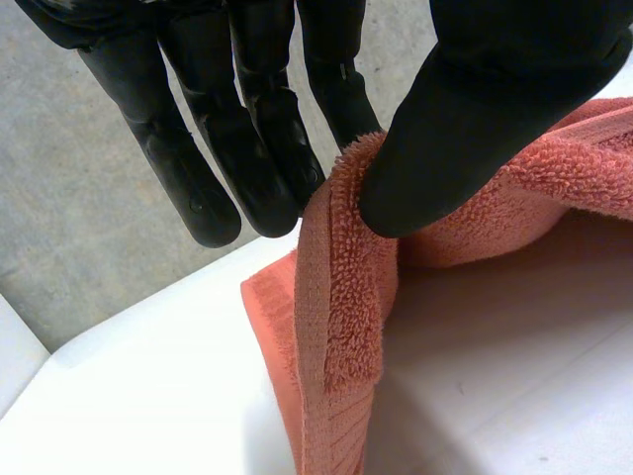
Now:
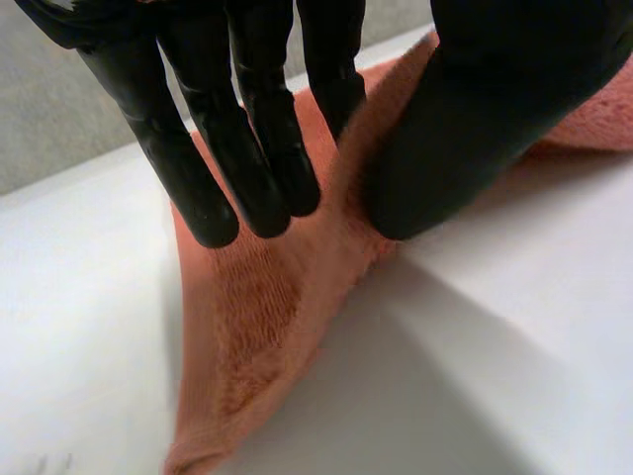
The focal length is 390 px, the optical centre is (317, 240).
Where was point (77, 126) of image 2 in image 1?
[161, 256]
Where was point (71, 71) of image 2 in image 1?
[157, 212]
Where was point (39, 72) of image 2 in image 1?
[132, 216]
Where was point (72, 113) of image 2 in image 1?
[157, 245]
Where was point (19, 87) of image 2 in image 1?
[116, 230]
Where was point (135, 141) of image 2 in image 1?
[209, 263]
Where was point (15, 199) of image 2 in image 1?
[111, 329]
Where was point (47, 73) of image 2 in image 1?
[139, 216]
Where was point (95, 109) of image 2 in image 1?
[176, 240]
